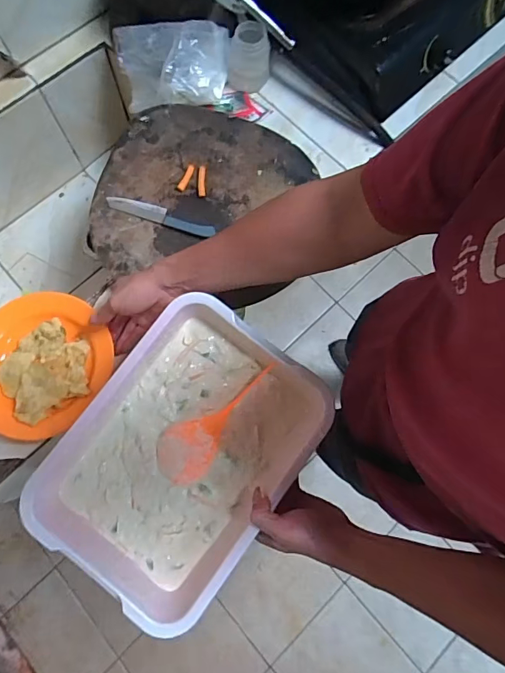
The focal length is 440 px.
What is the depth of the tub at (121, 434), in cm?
53.1
